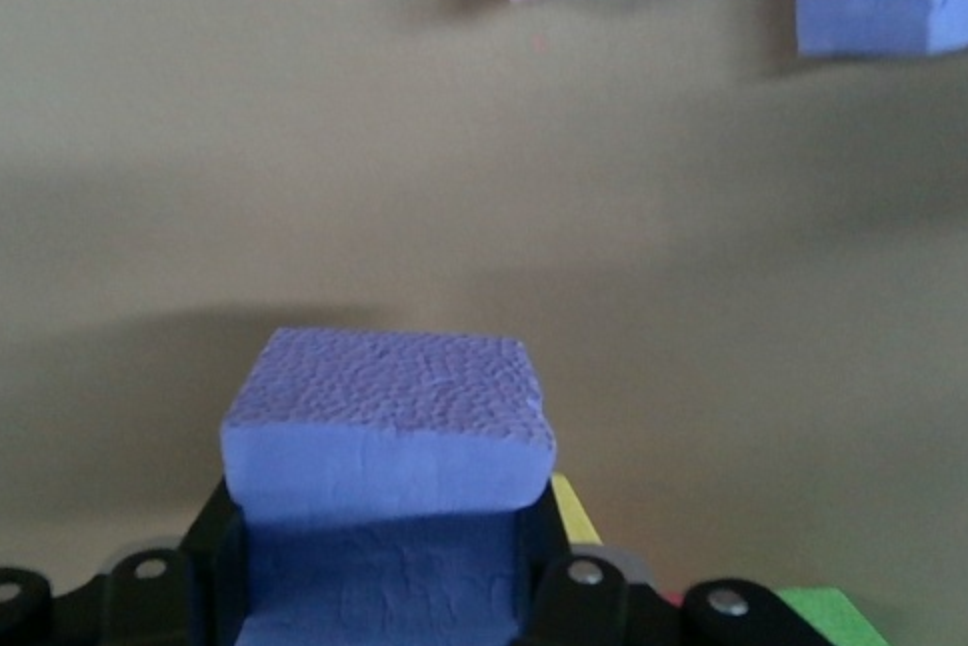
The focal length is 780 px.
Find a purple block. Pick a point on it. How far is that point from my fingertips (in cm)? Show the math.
Where the fingertips would meet: pixel (387, 527), depth: about 16.4 cm
Purple block: pixel (353, 427), depth: about 13.1 cm
Ahead = object depth - fingertip depth = 13.1 - 16.4 = -3.3 cm
Right of the fingertips: about -0.4 cm
Down from the fingertips: about -3.0 cm
Total distance = sqrt(ahead^2 + right^2 + down^2) = sqrt((-3.3)^2 + (-0.4)^2 + (-3.0)^2) = 4.5 cm
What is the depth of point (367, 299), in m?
0.265
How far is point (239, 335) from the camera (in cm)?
26.1
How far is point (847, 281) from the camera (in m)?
0.292
